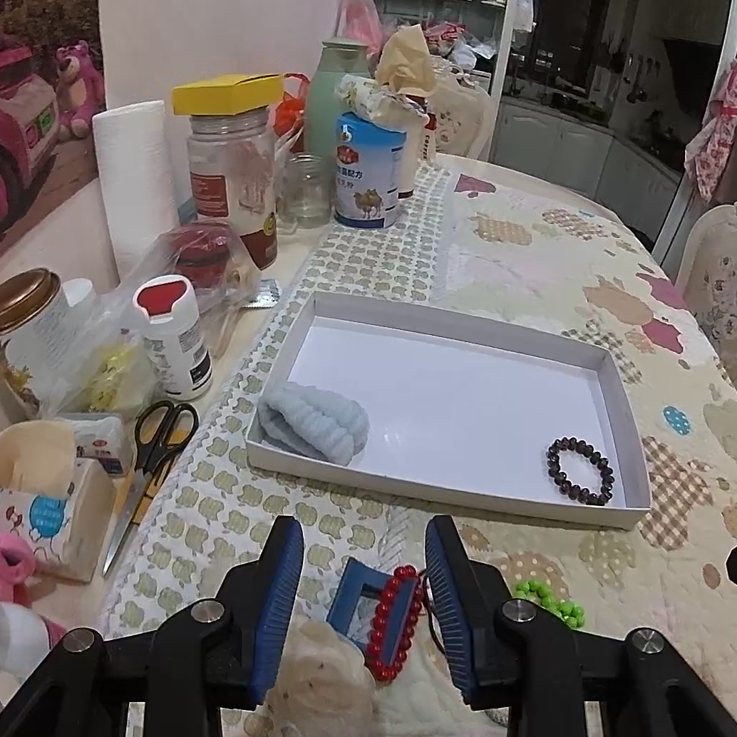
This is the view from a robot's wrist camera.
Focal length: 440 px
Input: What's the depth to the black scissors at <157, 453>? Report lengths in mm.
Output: 336 millimeters
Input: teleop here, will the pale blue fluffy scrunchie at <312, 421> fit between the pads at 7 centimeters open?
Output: yes
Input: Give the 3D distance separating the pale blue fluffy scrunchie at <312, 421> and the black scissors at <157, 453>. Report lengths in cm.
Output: 13.6 centimeters
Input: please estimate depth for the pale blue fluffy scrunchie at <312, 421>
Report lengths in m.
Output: 0.330 meters
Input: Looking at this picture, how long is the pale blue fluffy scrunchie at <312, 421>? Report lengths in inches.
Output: 3.5 inches
